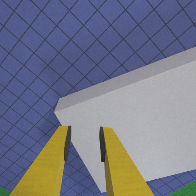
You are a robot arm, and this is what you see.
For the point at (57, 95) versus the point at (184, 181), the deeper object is the point at (184, 181).
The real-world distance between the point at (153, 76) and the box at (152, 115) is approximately 0.045 metres.
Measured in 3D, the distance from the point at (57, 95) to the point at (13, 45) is 0.075 metres.
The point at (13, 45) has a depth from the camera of 0.196 metres.
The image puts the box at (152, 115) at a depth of 0.198 metres.
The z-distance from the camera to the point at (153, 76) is 0.179 metres.
